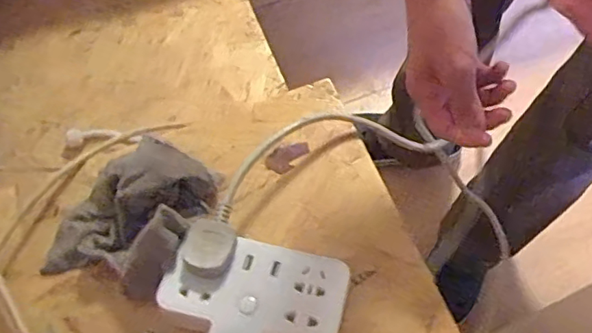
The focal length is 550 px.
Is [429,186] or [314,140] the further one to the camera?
[429,186]

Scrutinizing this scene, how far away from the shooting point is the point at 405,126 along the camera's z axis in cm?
98.4

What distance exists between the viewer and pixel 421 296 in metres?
0.455

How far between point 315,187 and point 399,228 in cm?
8.4

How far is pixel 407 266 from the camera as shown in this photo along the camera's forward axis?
46.9 cm

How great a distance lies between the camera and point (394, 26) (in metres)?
1.342

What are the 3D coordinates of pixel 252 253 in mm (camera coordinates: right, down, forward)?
(-34, 69, 445)

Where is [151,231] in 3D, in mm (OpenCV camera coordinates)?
(-109, 48, 430)

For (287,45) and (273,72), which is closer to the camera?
(273,72)

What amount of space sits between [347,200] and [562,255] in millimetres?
656

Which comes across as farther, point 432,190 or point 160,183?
point 432,190

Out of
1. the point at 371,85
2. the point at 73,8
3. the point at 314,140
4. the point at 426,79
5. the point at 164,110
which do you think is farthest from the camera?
the point at 371,85

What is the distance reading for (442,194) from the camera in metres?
1.027

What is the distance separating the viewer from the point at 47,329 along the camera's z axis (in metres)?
0.465

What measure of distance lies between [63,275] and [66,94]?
46.0cm

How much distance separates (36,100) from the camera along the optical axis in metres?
0.856

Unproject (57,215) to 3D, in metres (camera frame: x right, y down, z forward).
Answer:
(-0.208, 0.042, 0.504)

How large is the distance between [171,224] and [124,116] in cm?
45.1

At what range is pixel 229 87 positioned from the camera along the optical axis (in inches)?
34.55

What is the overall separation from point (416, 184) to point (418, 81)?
645mm

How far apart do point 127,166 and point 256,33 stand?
529 millimetres

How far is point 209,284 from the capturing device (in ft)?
1.414

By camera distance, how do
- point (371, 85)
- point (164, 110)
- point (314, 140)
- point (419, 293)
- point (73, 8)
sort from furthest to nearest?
point (371, 85) > point (73, 8) > point (164, 110) > point (314, 140) > point (419, 293)
